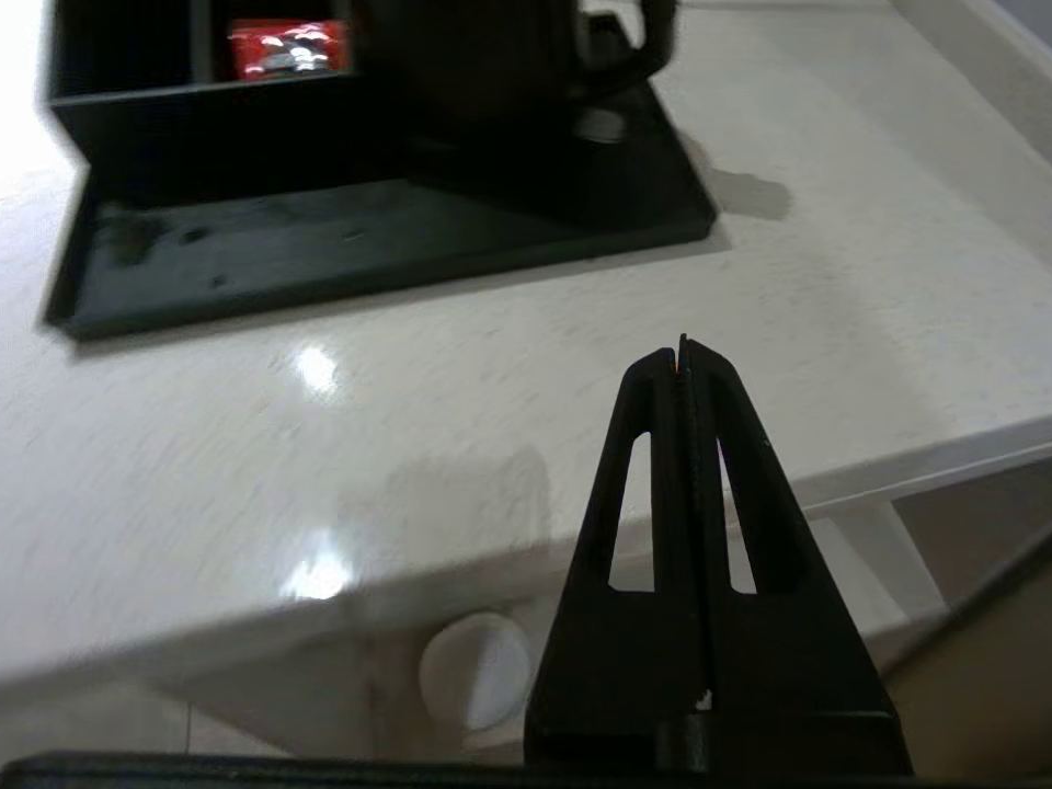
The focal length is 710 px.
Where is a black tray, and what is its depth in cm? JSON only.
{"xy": [354, 248], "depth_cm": 38.5}
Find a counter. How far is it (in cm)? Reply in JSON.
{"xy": [465, 418], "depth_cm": 32.8}
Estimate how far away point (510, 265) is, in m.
0.380
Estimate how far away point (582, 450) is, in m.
0.321
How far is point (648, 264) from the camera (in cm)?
39.1
